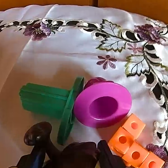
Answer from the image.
Prompt: In terms of distance to the camera, which is greater: pixel (43, 164) or pixel (97, 46)?
Response: Pixel (97, 46).

Prompt: Find the distance between pixel (118, 98) and the camera.
Response: 12.6cm.

Prompt: Straight-line distance, pixel (118, 98) to pixel (144, 8)?
Response: 31.4cm.

Prompt: From this vantage point, how far off is pixel (120, 65)?
Response: 19.1cm.

Prompt: What is the direct line distance between pixel (60, 104) and pixel (97, 46)?
Response: 12.3cm.

Prompt: Which sits in front relative to the camera, pixel (60, 104) or pixel (144, 8)?
Response: Pixel (60, 104).

Prompt: If you measured straight from pixel (101, 131) to pixel (120, 65) with a ruler, what would you get?
Response: 9.7cm.

